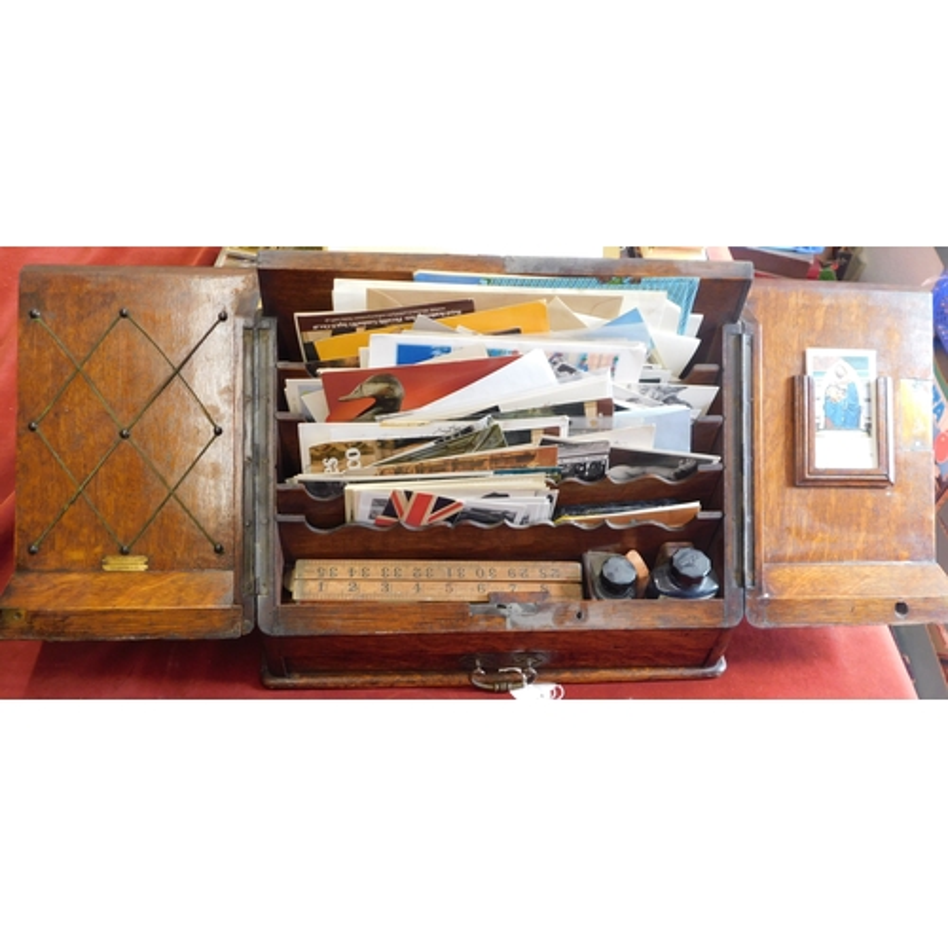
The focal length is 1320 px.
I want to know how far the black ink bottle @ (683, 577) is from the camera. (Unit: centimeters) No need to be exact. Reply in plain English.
Measured from the camera, the black ink bottle @ (683, 577) is 102 centimetres away.
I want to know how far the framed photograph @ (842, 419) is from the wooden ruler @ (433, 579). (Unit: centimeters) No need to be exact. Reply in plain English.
The distance of the framed photograph @ (842, 419) from the wooden ruler @ (433, 579) is about 36 centimetres.
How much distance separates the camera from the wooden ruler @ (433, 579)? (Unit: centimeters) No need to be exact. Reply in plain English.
From the viewpoint of this photo, the wooden ruler @ (433, 579) is 105 centimetres away.
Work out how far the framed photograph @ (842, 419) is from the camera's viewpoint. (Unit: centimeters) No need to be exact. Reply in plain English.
The framed photograph @ (842, 419) appears at a camera distance of 109 centimetres.
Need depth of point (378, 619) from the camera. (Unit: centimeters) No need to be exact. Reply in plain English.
The distance between the lens and point (378, 619) is 102 centimetres.
